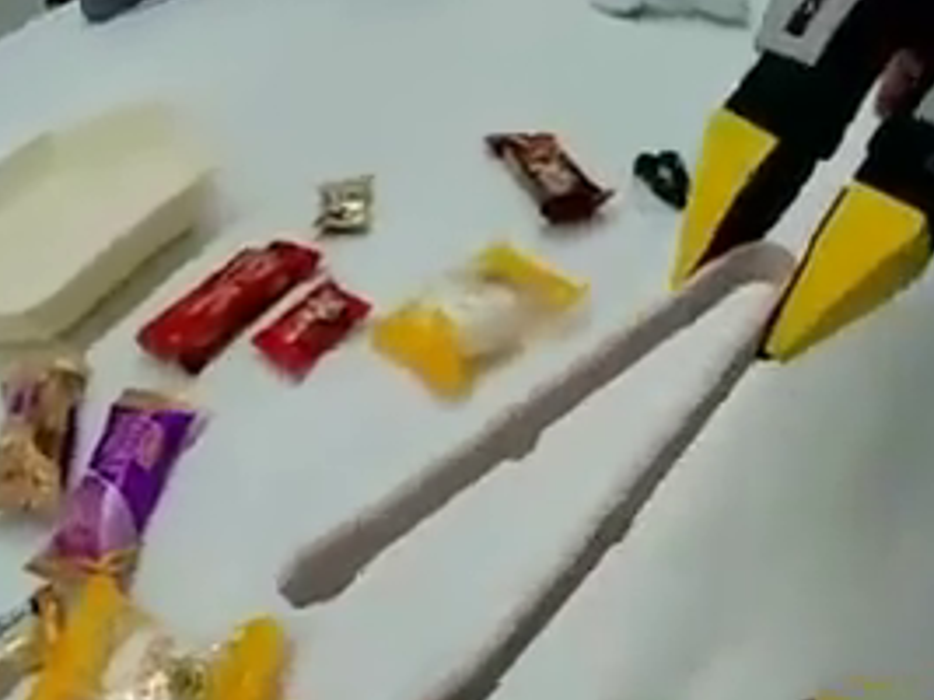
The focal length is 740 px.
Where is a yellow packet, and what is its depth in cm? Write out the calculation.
Position in the image: (494, 302)
Edges: (448, 277), (509, 354)
Apparent span = √((509 − 448)² + (354 − 277)²) = 98 px
Actual span ≈ 3.8 cm
Distance = focal length × actual span / apparent span = 740 × 3.8 / 98 = 28.7 cm
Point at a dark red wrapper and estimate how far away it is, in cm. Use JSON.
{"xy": [197, 327], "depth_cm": 27.8}
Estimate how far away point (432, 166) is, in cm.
38.3
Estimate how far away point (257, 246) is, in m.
0.338
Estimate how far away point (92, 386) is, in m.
0.273
